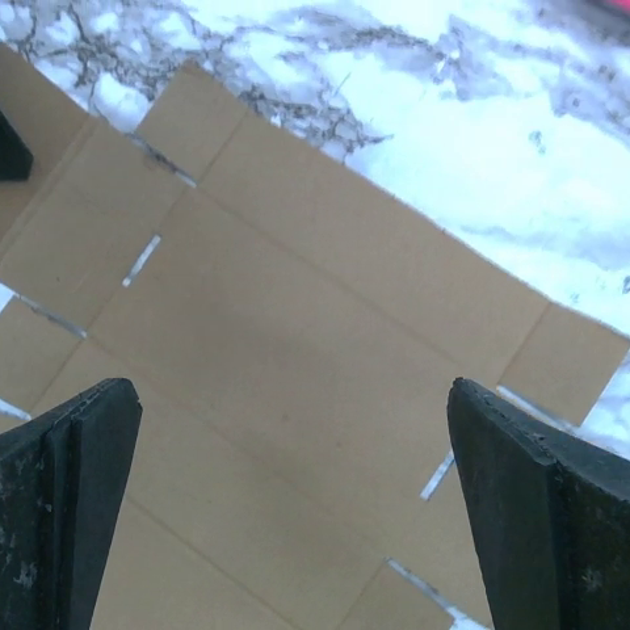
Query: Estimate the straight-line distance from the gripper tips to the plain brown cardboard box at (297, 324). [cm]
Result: 12.4 cm.
